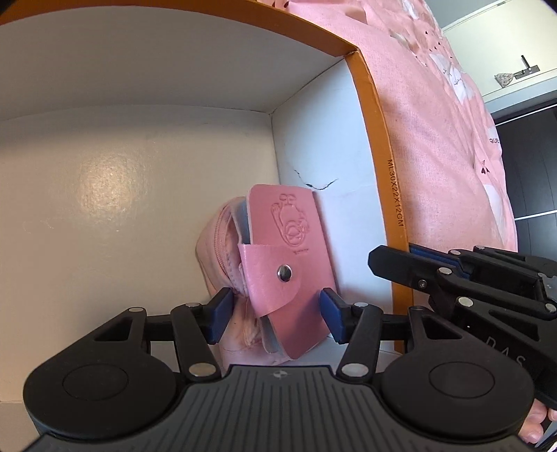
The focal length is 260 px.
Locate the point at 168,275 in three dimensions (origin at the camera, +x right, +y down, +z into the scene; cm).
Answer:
(-7.8, 3.0, 16.8)

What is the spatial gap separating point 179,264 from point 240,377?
131 mm

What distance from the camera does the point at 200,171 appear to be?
188 millimetres

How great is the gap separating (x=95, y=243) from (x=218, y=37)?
0.507 feet

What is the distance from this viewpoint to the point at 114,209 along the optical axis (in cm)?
15.0

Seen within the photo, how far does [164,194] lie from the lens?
0.172m

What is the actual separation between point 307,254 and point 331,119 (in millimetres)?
102

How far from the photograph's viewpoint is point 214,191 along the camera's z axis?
0.632 ft

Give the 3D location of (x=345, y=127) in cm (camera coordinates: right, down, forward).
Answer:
(4.7, -7.6, 17.2)

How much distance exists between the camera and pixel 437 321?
78 mm

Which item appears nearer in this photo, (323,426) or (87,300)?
(323,426)

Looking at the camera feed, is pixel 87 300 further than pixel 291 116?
No

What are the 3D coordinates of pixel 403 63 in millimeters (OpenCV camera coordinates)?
(126, -174, 200)

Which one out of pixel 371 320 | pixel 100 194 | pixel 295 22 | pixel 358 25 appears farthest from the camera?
pixel 358 25

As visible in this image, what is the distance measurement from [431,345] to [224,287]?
12.1cm

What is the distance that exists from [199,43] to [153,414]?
7.16 inches

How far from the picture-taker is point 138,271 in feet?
0.513

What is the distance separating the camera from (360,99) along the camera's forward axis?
0.159m

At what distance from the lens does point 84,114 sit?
0.136 metres

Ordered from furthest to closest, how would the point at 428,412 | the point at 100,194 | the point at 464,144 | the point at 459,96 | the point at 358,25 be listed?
the point at 459,96 > the point at 464,144 > the point at 358,25 > the point at 100,194 > the point at 428,412

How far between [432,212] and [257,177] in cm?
15.1

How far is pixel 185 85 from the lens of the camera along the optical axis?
0.542 ft

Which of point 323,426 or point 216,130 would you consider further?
point 216,130
